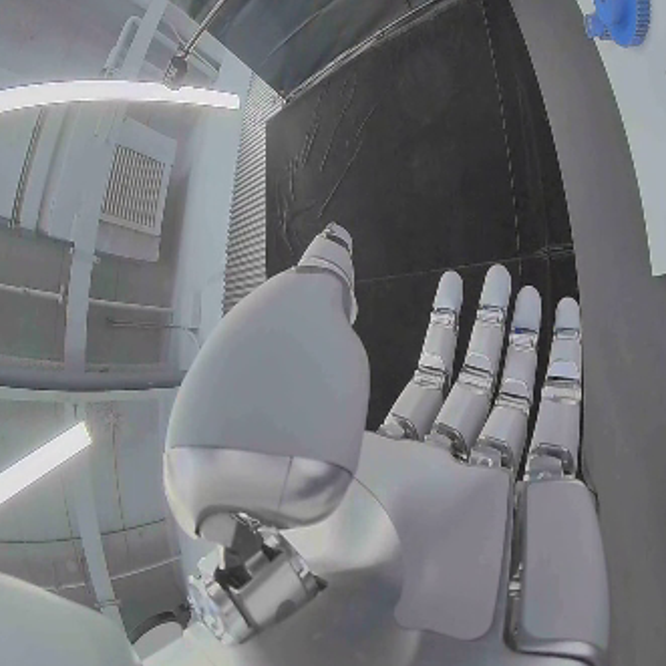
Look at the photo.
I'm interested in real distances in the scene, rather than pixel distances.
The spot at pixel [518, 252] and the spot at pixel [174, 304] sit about 254.4 centimetres from each other.
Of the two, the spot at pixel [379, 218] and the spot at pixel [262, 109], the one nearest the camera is the spot at pixel [379, 218].
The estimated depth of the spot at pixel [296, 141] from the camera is 122.1 centimetres.
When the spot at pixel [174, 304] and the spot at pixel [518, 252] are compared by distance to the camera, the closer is the spot at pixel [518, 252].
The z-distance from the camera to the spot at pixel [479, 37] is 55.6 centimetres.
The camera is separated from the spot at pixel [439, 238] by 74.4 centimetres.
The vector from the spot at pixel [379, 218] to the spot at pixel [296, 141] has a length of 64.8 centimetres.
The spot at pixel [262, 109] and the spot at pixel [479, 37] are 139.4 centimetres apart.
